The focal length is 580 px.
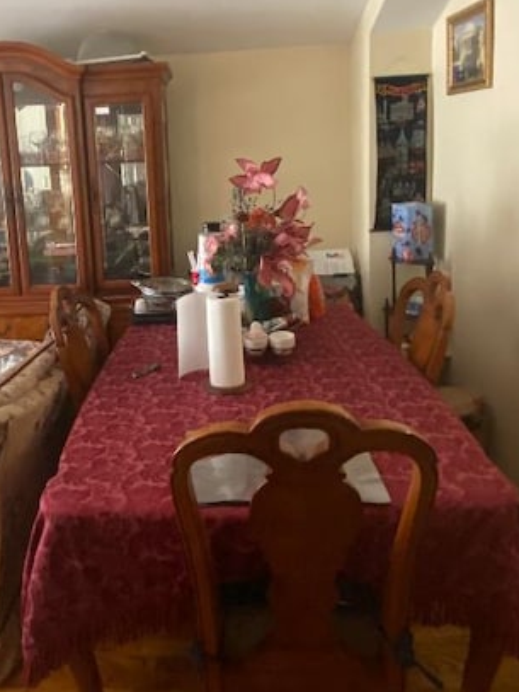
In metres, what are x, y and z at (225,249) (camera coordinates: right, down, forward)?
(-0.12, -0.33, 1.86)

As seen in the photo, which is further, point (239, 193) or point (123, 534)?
point (239, 193)

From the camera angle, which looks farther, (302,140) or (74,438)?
(302,140)

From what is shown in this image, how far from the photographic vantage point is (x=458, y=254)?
2.71m

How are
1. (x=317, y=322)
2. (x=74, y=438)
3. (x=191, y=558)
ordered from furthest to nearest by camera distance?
(x=317, y=322) > (x=74, y=438) > (x=191, y=558)

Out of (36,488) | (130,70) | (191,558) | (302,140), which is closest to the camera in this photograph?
(191,558)

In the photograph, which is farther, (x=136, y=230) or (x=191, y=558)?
(x=136, y=230)

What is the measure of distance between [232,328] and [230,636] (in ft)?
2.21

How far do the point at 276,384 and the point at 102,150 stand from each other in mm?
1961

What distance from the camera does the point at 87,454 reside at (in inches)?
51.8

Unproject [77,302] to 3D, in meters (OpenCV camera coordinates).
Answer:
(-0.70, -0.18, 2.11)

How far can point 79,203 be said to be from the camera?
9.71ft

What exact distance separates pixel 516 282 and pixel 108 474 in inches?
66.7

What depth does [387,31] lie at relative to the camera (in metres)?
2.67

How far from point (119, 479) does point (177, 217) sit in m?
2.52

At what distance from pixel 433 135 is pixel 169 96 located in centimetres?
153

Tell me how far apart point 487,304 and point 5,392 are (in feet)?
6.20

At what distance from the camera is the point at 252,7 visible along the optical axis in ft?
8.97

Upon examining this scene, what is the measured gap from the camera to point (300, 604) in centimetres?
117

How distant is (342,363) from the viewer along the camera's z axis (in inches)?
70.7

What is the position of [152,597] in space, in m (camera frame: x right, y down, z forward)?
(-0.22, 0.48, 1.22)

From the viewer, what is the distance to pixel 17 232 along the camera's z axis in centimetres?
299

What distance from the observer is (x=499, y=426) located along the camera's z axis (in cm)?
254
